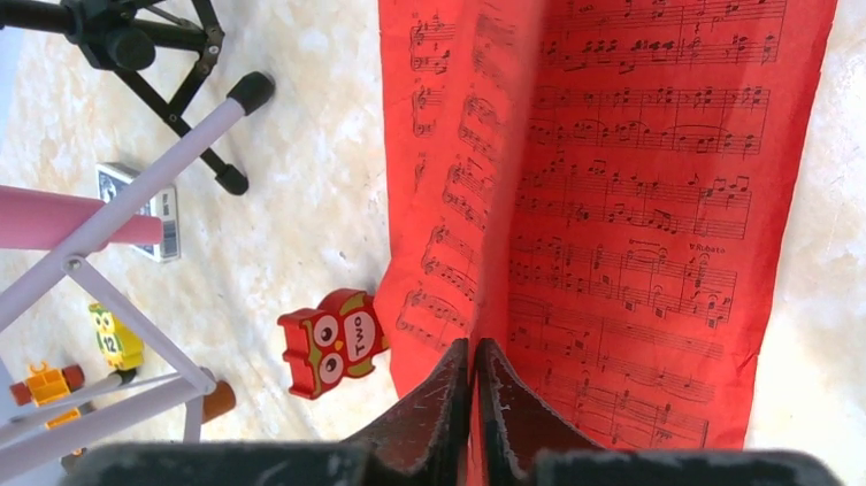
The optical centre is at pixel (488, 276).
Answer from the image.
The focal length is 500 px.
<question>Report the 3D vector pointing from the gripper's fingertips to the red owl toy. Axes: x right, y up, z forward. Units: centimetres.</question>
<answer>(-8.5, -1.2, 13.8)</answer>
<question>If the gripper's fingertips are the origin and the axes are the camera's (x right, y up, z forward), what are the red page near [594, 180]'s coordinates in centimetres?</question>
<answer>(5.4, 6.6, 8.6)</answer>
